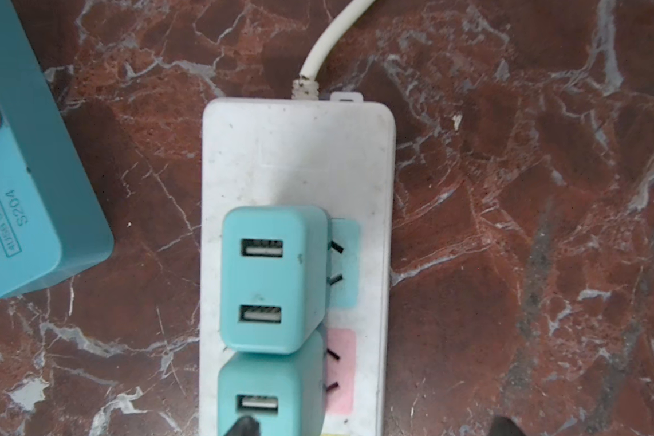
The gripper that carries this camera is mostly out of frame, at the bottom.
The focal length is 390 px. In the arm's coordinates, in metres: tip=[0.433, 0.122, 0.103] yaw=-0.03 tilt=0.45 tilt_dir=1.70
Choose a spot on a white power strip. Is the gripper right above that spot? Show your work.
White power strip: pixel (286, 152)
Spot straight below the gripper: (376, 340)
Offset right in the image ≈ -0.036 m
Offset up in the image ≈ 0.071 m
Image right, in the arm's axes = (cos(yaw), sin(yaw)) = (cos(-0.03), sin(-0.03)) = (1.000, -0.030)
Image up, in the arm's axes = (-sin(yaw), cos(yaw)) = (0.030, 1.000)
Move = offset right × image right + offset up × image up = -0.036 × (1.000, -0.030) + 0.071 × (0.030, 1.000) = (-0.034, 0.072) m
Target = tip + move = (0.433, 0.122) + (-0.034, 0.072) = (0.399, 0.194) m
Length of the move = √((-0.034)² + 0.072²) = 0.080 m
Lined up (within 0.02 m)? 0.080 ≥ 0.02, so no
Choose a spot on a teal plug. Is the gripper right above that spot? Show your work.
Teal plug: pixel (270, 386)
Spot straight below the gripper: (376, 340)
Offset right in the image ≈ -0.029 m
Offset up in the image ≈ 0.002 m
Image right, in the arm's axes = (cos(yaw), sin(yaw)) = (cos(-0.03), sin(-0.03)) = (1.000, -0.030)
Image up, in the arm's axes = (-sin(yaw), cos(yaw)) = (0.030, 1.000)
Move = offset right × image right + offset up × image up = -0.029 × (1.000, -0.030) + 0.002 × (0.030, 1.000) = (-0.029, 0.003) m
Target = tip + move = (0.433, 0.122) + (-0.029, 0.003) = (0.404, 0.125) m
Length of the move = √((-0.029)² + 0.003²) = 0.029 m
Lined up (within 0.02 m)? 0.029 ≥ 0.02, so no
